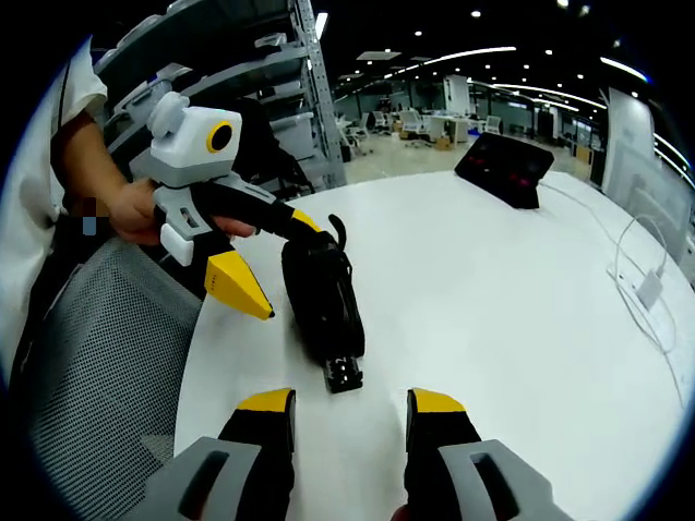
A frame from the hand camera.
**How far does pixel x=319, y=408 lie from the point of view of this shot?**
146 mm

**Tell me how far into the scene the tape measure at x=324, y=299 sits, measured from the camera.**
156 mm

**Depth estimate for pixel x=222, y=338, please.**
212 mm

**closer one? pixel x=460, y=137 / pixel x=391, y=254**
pixel x=391, y=254

**At what distance from the camera does pixel x=229, y=413 appear?**
144 mm

**What's the range from the camera to pixel x=176, y=300?**
243 mm

